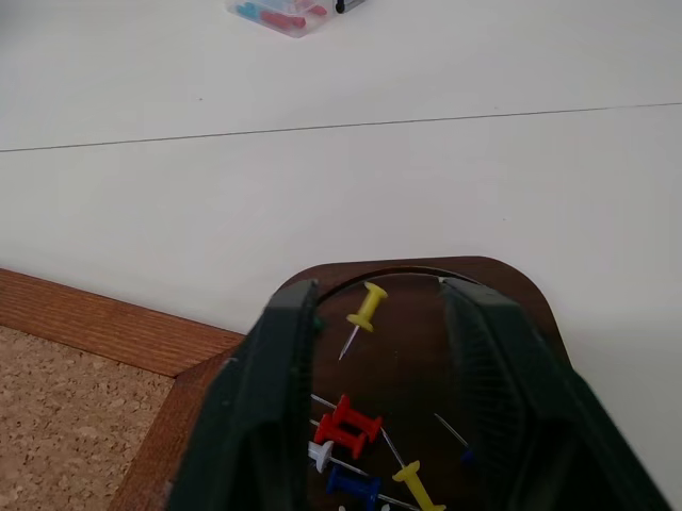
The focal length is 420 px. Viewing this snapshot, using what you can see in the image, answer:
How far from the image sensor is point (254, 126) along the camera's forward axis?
9.48 inches

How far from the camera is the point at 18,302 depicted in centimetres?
17.6

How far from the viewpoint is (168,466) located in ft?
0.443

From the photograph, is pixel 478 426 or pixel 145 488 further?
pixel 145 488

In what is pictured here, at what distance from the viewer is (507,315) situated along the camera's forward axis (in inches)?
2.89

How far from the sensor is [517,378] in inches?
2.46

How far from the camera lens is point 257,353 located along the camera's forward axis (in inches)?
2.62

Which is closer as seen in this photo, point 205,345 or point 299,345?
point 299,345

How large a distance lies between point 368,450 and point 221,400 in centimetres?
8.9

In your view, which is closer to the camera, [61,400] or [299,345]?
[299,345]

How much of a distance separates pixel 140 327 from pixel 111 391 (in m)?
0.025

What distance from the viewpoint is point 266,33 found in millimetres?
302

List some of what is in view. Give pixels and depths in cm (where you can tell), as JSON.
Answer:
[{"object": "tray", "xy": [502, 283]}, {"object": "pushpins", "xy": [355, 417], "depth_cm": 14.1}]

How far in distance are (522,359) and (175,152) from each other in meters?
0.217

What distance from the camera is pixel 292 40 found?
294 millimetres

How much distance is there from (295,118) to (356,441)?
17.8 centimetres

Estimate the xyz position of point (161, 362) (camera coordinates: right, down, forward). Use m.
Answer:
(-0.065, 0.040, 0.156)

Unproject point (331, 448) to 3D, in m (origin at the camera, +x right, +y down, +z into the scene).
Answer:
(-0.001, 0.063, 0.137)
